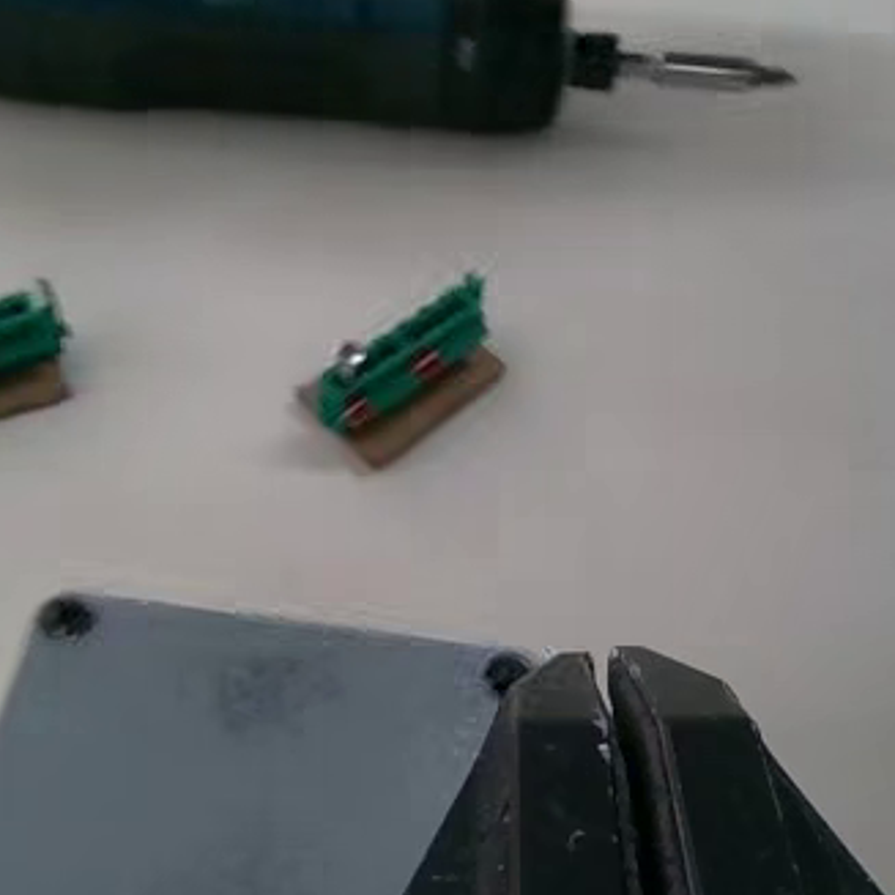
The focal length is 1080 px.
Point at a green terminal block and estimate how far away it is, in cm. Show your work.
Position in the image: (379, 376)
Opposite edges: (390, 329), (423, 389)
Size in pixels = sqrt((423 - 390)^2 + (389 - 329)^2) = 68 px
True size ≈ 1.4 cm
Distance = focal length * true size / size in pixels = 1080 * 1.4 / 68 = 22.2 cm
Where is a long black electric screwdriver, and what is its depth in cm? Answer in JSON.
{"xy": [458, 67], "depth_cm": 26.5}
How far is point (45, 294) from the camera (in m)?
0.222
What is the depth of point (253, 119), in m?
0.282
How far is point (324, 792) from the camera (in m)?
0.129
